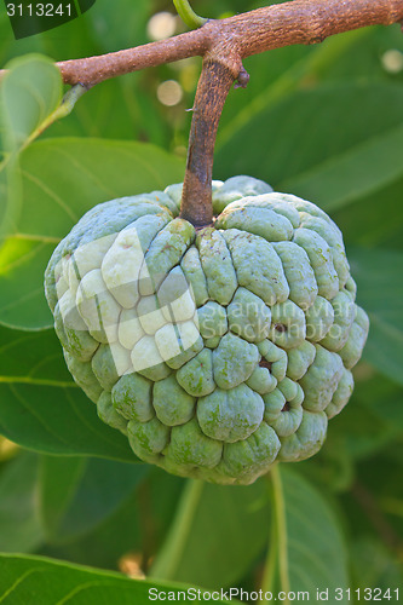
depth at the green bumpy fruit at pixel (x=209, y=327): 24 cm.
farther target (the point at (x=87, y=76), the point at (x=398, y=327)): The point at (x=398, y=327).
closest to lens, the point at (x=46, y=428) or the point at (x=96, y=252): The point at (x=96, y=252).
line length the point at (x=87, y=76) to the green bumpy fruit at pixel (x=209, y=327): 7 cm.
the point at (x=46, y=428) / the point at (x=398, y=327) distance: 14 cm.
